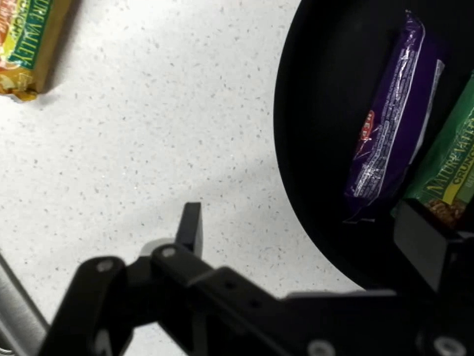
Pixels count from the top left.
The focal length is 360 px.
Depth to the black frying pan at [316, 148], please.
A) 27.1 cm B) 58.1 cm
A

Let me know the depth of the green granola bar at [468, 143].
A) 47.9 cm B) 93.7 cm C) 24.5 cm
C

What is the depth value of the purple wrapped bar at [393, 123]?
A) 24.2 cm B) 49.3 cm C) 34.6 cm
A

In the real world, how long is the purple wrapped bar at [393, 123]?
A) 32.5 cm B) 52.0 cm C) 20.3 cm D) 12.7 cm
D

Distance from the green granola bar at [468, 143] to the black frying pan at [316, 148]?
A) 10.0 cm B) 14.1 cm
A

